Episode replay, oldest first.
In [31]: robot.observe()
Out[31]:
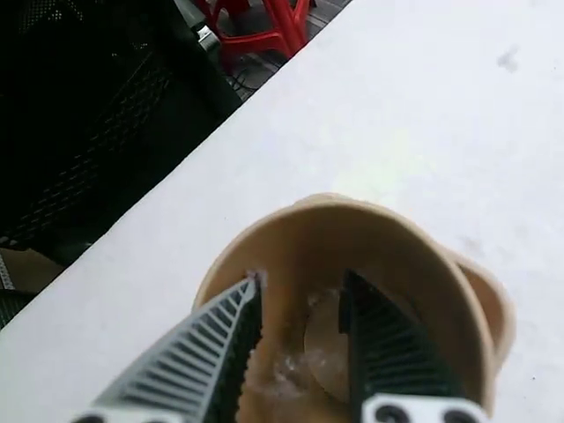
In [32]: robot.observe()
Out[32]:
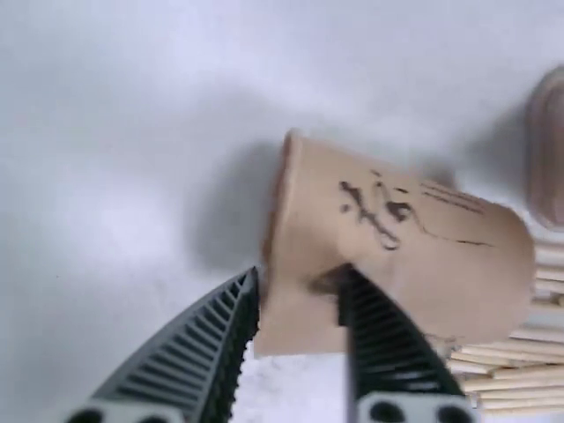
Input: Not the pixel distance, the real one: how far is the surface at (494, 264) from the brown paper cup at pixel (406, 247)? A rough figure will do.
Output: 3 centimetres
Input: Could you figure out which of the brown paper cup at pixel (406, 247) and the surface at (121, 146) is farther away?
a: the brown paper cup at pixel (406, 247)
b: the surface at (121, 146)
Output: b
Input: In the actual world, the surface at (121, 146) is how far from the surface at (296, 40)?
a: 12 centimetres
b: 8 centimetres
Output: b
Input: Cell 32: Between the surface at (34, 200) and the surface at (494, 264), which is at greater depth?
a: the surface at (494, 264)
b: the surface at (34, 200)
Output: b
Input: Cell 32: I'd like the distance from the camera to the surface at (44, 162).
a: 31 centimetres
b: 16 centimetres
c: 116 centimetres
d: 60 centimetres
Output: b
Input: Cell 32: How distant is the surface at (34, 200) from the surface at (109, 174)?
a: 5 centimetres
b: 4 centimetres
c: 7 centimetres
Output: b
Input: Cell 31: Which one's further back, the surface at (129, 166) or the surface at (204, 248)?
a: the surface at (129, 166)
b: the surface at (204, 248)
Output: a
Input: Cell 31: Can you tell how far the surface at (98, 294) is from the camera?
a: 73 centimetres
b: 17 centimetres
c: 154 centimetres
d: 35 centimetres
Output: d
